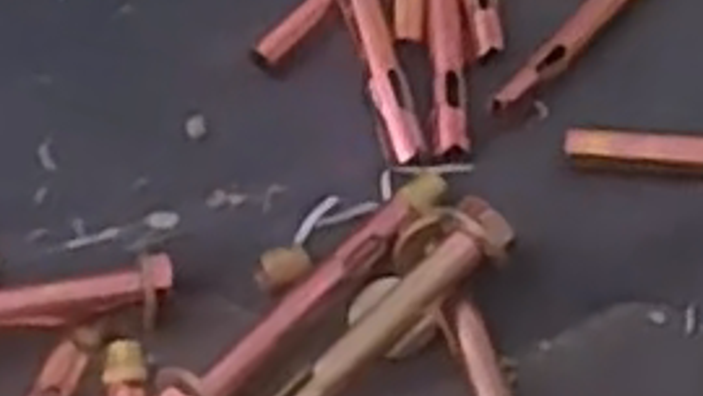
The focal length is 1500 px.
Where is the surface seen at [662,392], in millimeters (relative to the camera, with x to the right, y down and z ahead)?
(83, 51, 396)

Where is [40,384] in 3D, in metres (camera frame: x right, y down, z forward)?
(-0.080, 0.048, 0.399)

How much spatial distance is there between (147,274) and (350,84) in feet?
0.31

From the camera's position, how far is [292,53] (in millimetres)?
467

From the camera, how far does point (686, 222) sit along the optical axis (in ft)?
1.38

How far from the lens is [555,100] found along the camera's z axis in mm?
449

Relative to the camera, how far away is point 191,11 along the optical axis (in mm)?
484

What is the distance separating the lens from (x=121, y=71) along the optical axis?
46.9cm

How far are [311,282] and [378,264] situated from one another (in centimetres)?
1.9

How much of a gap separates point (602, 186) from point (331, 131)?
83 millimetres

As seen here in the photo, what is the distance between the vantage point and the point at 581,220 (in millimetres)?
422

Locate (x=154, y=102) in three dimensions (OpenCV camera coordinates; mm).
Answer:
(-60, -29, 461)

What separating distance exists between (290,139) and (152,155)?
4.1 cm

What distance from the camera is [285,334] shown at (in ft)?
1.31

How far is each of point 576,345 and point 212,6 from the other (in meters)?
0.17

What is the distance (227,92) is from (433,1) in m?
0.07

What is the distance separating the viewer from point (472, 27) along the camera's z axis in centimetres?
46.2

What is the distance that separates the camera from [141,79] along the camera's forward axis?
0.47 meters
